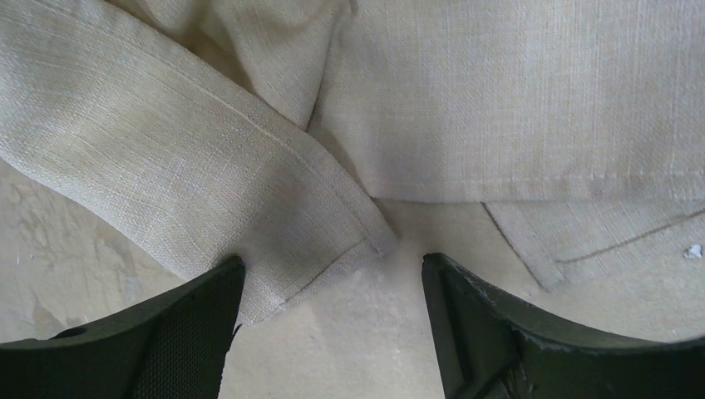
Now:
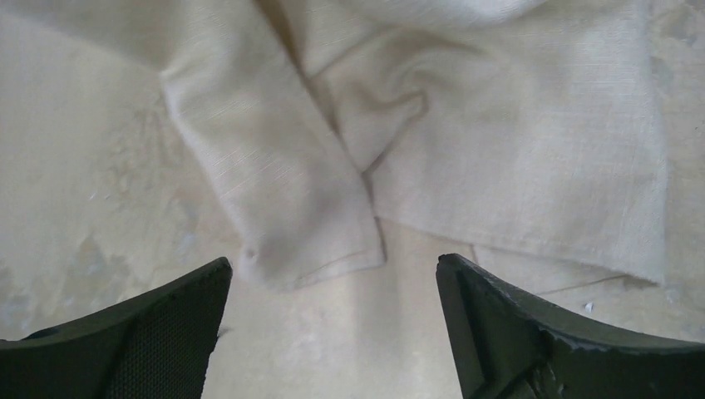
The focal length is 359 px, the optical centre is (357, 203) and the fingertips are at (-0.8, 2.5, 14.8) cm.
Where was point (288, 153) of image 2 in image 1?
[192, 148]
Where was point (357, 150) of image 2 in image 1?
[285, 105]
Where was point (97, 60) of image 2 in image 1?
out of view
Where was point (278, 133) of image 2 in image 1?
[165, 126]
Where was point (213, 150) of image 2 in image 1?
[92, 189]
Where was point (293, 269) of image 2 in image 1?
[274, 292]
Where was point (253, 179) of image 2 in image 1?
[168, 201]
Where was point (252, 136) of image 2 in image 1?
[133, 147]
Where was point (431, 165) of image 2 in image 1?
[390, 98]
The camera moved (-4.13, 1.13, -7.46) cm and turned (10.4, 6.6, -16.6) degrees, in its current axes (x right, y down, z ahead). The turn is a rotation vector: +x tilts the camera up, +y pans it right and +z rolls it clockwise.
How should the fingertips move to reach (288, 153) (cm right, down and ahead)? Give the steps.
Same point in image 1: (192, 148)
Lens distortion: small
Without the rotation = (192, 148) rotated by (-10.4, -6.6, 16.6) degrees = (159, 159)
Shift in x = 159 - 288 = -129 px
Pixels from centre = 159 - 357 = -198 px
Depth = (focal length * move right - pixels from centre * move ahead) / shift = (359 * (-4.13) - (-198) * (-7.46)) / (-129) = (-1482.67 - 1477.08) / (-129) = -2959.75 / (-129) = 22.9 cm
Right of the camera = (x - centre x) * depth / focal length = (288 - 357) * 22.9 / 359 = -4.4 cm
Down from the camera = (y - centre y) * depth / focal length = (153 - 203) * 22.9 / 359 = -3.2 cm
Offset = (right, down, depth) - fingertips = (-4.4, -3.2, 22.9) - (-0.8, 2.5, 14.8) = (-3.6, -5.7, 8.1) cm
Would the fingertips close on that exact spot? no
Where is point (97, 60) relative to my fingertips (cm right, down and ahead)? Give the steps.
Same point in image 1: out of view, so can't triangulate
Estimated depth: about 26.1 cm
Right of the camera: about -19.2 cm
Down from the camera: about -10.5 cm
Offset = (right, down, depth) - fingertips = (-19.2, -10.5, 26.1) - (-0.8, 2.5, 14.8) = (-18.4, -13.0, 11.3) cm
Would the fingertips close on that exact spot? no
